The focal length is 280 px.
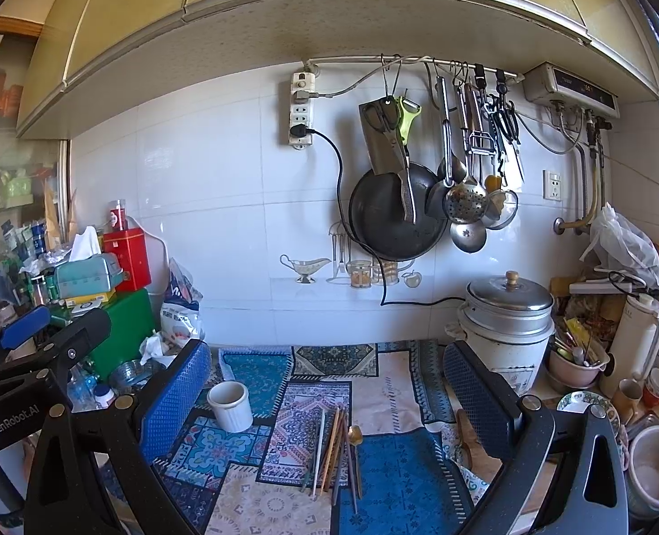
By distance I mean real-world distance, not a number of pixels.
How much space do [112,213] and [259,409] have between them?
2.377ft

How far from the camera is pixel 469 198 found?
1.822 ft

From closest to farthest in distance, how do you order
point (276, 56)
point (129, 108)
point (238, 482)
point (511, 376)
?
point (238, 482), point (511, 376), point (276, 56), point (129, 108)

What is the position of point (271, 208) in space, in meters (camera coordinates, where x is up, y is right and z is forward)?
(0.150, -0.148, 0.691)

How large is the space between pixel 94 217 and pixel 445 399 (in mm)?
1265

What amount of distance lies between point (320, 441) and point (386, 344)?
35.1 centimetres

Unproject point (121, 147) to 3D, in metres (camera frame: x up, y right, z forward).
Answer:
(0.400, -0.692, 0.669)

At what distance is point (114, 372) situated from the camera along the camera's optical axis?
0.539 metres

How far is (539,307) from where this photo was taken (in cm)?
46.0

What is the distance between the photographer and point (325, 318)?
29.78 inches

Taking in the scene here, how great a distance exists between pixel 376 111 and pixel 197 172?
0.497m

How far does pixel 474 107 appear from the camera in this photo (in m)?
0.493

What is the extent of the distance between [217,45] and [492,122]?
0.643 metres

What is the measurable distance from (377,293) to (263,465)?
19.77 inches

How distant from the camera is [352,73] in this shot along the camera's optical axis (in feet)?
1.873

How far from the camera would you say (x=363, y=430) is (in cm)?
52.7

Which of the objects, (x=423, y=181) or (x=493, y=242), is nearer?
(x=423, y=181)

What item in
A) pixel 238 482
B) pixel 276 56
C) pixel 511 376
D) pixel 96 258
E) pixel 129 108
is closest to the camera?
pixel 238 482

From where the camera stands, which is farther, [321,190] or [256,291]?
[256,291]

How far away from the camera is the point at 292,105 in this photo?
58.2cm

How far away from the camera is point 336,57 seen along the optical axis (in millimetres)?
533

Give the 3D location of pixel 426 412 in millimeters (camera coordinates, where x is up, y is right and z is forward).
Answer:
(-333, 224, 551)

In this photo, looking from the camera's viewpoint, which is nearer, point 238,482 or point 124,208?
point 238,482
